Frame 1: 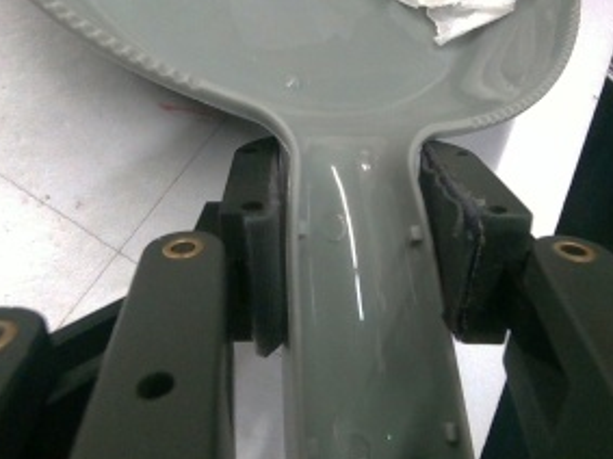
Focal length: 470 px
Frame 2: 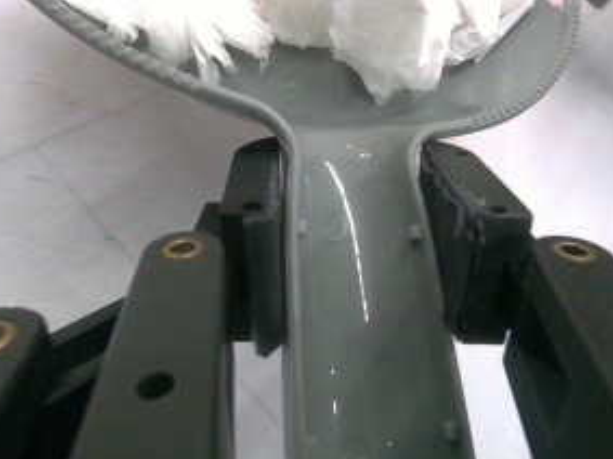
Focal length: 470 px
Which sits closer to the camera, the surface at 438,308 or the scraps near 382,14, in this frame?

The surface at 438,308

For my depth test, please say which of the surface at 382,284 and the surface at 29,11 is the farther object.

The surface at 29,11

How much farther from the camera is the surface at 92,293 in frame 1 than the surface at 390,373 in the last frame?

1.1 inches

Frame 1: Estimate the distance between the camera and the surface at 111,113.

4.7 inches

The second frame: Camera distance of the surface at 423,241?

3.6 inches

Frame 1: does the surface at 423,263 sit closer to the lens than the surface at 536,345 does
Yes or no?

No

